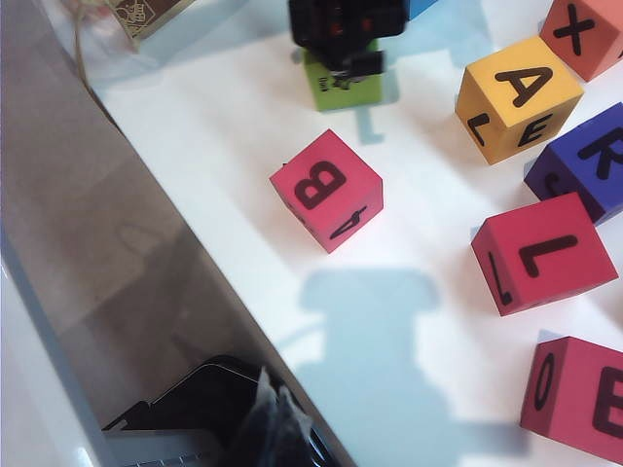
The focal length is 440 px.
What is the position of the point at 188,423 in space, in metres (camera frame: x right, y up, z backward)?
(-0.247, -0.367, -0.851)

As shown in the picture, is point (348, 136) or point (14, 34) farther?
point (14, 34)

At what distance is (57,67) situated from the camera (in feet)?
4.661

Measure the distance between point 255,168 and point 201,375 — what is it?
0.702 metres

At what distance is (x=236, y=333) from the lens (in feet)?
3.495

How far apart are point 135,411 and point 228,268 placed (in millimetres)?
801

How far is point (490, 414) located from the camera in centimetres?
26.3

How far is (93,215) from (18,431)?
1020 mm

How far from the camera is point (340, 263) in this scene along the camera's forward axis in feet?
1.002

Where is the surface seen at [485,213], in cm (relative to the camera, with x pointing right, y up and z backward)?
(11.3, 1.3, -30.0)

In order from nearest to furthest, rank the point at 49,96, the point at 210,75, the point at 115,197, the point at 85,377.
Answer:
the point at 210,75 → the point at 85,377 → the point at 115,197 → the point at 49,96

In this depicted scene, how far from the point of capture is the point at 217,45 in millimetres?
381

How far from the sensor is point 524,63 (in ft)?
0.896

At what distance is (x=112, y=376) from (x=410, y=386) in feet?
3.329

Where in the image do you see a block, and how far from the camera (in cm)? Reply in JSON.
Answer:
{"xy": [518, 98], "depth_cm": 26.7}

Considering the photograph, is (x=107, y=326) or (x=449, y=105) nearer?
(x=449, y=105)

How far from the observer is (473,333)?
27.8 centimetres

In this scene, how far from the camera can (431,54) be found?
1.127 feet
